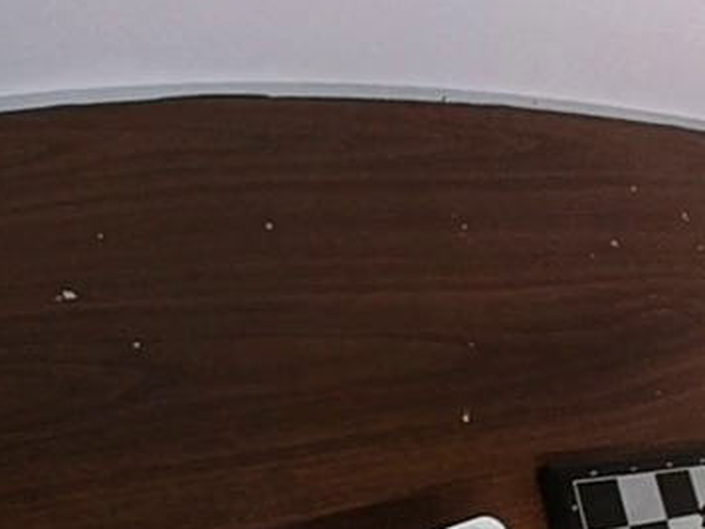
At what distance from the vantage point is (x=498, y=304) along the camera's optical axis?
0.451 metres

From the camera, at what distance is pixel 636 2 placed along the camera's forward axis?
1.850 ft

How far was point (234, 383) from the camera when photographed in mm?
370

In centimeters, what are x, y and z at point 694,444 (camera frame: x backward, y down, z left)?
(-41.9, 12.3, -24.4)

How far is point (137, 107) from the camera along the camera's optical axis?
1.600ft

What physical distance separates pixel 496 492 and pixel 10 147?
40.4 cm

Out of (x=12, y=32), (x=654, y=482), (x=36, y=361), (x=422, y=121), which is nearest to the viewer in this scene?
(x=36, y=361)

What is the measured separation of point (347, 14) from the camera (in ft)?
1.701

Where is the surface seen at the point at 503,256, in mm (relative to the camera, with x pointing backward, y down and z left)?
(-479, -7, -110)

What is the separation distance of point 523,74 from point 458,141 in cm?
13.2

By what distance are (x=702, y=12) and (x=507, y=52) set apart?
0.216m

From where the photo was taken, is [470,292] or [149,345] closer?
[149,345]

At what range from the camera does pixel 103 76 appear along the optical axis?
0.498 metres

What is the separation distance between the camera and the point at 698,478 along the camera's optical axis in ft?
1.259

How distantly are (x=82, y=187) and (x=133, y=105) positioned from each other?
0.298 feet

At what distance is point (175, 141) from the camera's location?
47.3 cm

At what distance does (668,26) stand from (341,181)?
383 mm

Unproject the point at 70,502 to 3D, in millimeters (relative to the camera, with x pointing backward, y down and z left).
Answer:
(-307, 118, 147)

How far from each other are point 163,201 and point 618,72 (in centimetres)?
47.2

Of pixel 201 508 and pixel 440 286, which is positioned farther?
pixel 440 286

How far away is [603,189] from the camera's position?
0.561 metres

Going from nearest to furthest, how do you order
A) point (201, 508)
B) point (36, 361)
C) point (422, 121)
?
point (201, 508) < point (36, 361) < point (422, 121)

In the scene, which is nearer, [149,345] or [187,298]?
[149,345]
